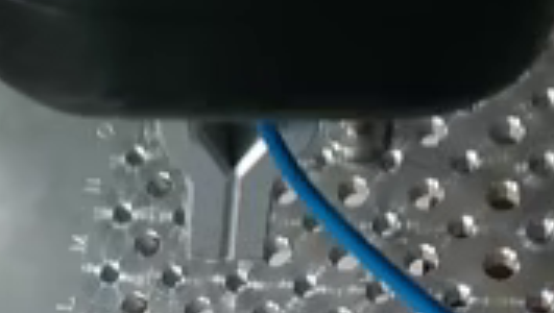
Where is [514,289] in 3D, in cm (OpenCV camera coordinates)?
(6.1, 3.5, 25.8)

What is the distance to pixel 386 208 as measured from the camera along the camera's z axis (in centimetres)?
27.6

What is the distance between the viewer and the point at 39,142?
0.311 m

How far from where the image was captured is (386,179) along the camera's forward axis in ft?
0.918

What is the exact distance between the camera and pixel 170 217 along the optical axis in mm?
288

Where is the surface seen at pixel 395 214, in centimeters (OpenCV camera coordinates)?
(3.3, 1.6, 27.5)

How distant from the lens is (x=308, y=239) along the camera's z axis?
276 millimetres

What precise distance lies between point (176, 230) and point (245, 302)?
32 millimetres

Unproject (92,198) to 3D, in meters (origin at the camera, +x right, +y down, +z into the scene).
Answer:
(-0.058, 0.013, 0.297)

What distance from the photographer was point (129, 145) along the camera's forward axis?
30.4cm

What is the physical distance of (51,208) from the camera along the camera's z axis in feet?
0.979

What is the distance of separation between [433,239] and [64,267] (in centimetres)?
11.0

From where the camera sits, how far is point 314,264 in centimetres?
27.2

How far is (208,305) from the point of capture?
274 mm
